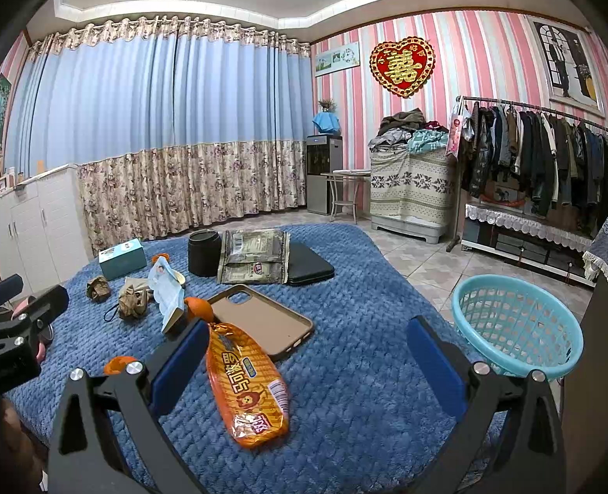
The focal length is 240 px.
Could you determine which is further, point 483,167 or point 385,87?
point 385,87

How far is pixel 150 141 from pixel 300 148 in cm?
192.4

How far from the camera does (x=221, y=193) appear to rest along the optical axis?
259.6 centimetres

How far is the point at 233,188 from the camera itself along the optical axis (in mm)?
2677

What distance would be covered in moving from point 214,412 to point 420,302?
0.290 meters

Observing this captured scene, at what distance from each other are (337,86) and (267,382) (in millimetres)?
3365

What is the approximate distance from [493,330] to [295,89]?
11.023 ft

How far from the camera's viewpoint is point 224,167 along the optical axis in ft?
8.269

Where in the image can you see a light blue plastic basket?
(516,327)

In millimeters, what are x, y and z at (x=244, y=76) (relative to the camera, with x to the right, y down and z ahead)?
(-714, -2023, 2268)

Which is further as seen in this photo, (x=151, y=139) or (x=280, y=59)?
(x=280, y=59)

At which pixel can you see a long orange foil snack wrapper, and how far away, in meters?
(246, 385), 0.190 meters

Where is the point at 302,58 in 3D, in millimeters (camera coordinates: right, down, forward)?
(-28, -2700, 2678)

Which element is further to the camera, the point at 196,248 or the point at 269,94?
the point at 269,94

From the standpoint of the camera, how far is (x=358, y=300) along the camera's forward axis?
322 millimetres

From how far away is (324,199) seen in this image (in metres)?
2.989

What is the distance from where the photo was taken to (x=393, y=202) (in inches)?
82.58

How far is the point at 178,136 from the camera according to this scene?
80.34 inches

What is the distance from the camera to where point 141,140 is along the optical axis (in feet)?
5.821
